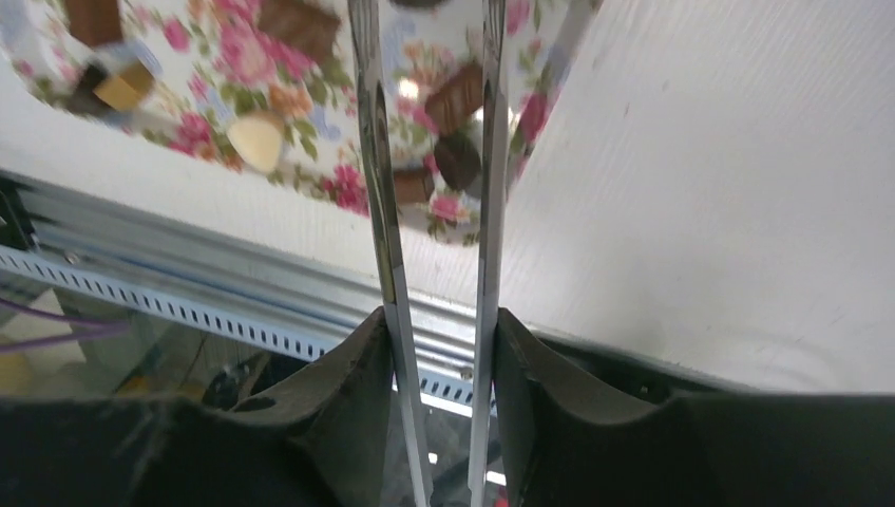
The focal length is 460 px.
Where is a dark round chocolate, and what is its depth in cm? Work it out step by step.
Pixel: (458, 158)
Endpoints: (446, 135), (470, 183)
Size in the image = sqrt((470 - 446)^2 + (183 - 135)^2) = 54 px
Real size ≈ 2.9 cm
Distance = focal length * real size / size in the image = 460 * 2.9 / 54 = 24.7 cm
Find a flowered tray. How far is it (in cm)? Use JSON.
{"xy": [228, 73], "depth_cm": 25.3}
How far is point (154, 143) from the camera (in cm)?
27.5
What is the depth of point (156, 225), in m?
0.347
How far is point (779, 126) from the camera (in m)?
0.226
